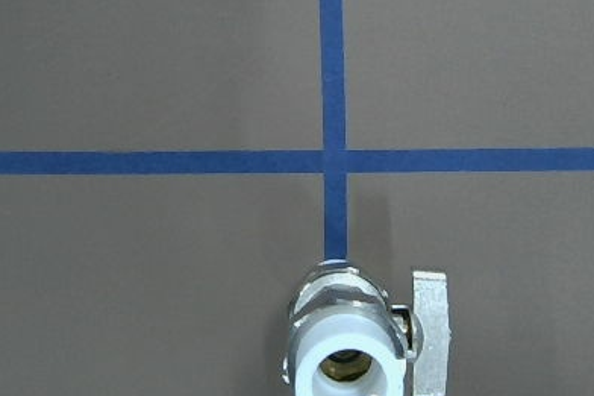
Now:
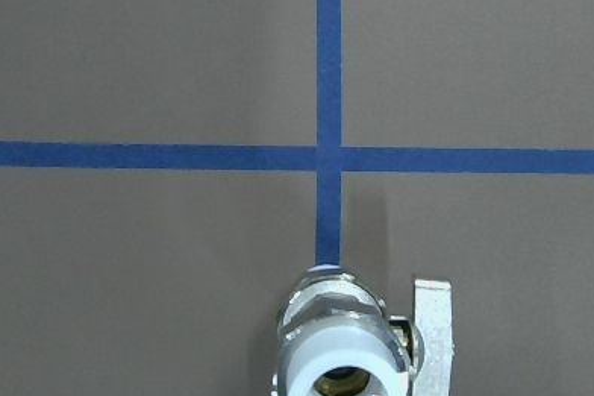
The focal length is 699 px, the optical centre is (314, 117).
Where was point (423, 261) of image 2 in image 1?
[424, 254]
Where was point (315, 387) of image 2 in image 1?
[322, 369]
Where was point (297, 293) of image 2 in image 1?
[307, 285]
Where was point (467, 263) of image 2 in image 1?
[465, 255]
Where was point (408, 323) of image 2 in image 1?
[408, 312]
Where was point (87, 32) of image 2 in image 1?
[109, 50]
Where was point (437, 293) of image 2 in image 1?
[433, 283]
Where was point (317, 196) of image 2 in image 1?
[324, 196]
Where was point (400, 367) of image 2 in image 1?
[399, 353]
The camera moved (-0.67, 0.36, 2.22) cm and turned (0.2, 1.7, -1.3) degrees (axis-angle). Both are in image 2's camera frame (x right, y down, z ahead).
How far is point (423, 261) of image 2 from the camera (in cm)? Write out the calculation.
Match in image 1: (424, 254)
Lens distortion: small
Without the rotation = (424, 254) rotated by (-0.2, -1.7, 1.3) degrees = (400, 258)
Shift in x = 400 - 423 = -23 px
Pixels from centre = 400 - 314 = 86 px
Depth = (focal length * move right - pixels from centre * move ahead) / shift = (699 * (-0.67) - 86 * 2.22) / (-23) = (-468.33 - 190.92) / (-23) = -659.25 / (-23) = 28.7 cm
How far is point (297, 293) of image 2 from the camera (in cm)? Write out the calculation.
Match in image 1: (307, 285)
Lens distortion: small
Without the rotation = (307, 285) rotated by (-0.2, -1.7, 1.3) degrees = (282, 287)
Shift in x = 282 - 297 = -15 px
Pixels from centre = 282 - 314 = -32 px
Depth = (focal length * move right - pixels from centre * move ahead) / shift = (699 * (-0.67) - (-32) * 2.22) / (-15) = (-468.33 - (-71.04)) / (-15) = -397.29 / (-15) = 26.5 cm
